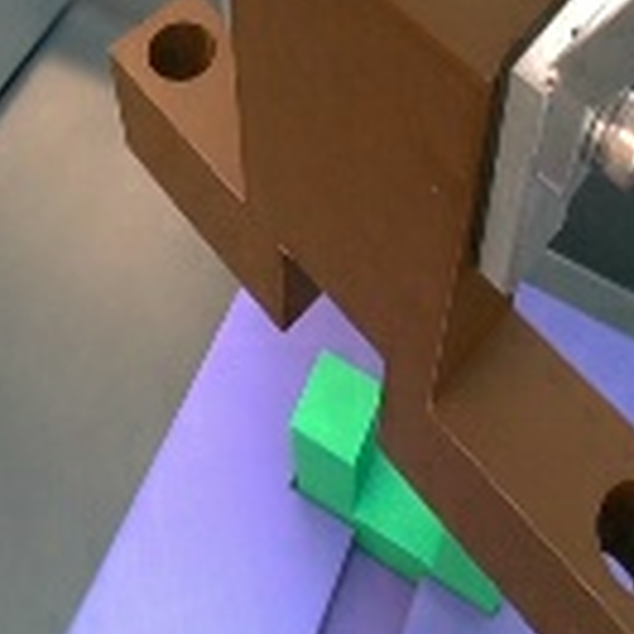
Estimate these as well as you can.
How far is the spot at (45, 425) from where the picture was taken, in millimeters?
433 mm

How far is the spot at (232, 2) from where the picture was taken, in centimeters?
14.5 cm

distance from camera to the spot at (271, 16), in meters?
0.137 m

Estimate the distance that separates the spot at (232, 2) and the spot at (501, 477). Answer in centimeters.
9.0 cm

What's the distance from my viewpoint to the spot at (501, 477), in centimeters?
15.6 cm

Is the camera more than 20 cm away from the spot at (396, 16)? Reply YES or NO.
NO

